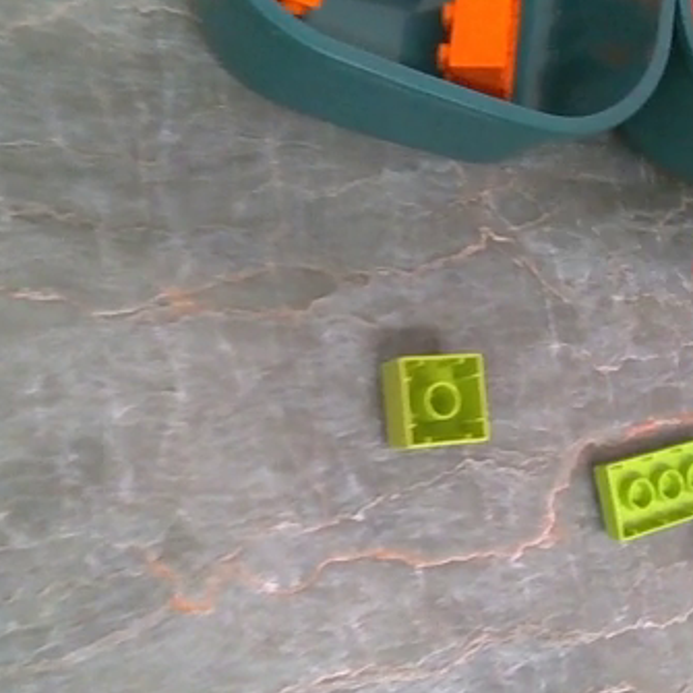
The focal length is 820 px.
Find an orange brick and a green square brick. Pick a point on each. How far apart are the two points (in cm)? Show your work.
Orange brick: pixel (478, 52), depth ≈ 28.5 cm
Green square brick: pixel (433, 392), depth ≈ 29.4 cm
Offset across the image ≈ 12.0 cm
Depth offset = 29.4 - 28.5 = 0.9 cm
Total distance = √(offset across the image² + depth offset²) = √(12.0² + 0.9²) = 12.0 cm
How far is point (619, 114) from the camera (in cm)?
26.8
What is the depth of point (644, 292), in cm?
35.3
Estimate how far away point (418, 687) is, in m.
0.304
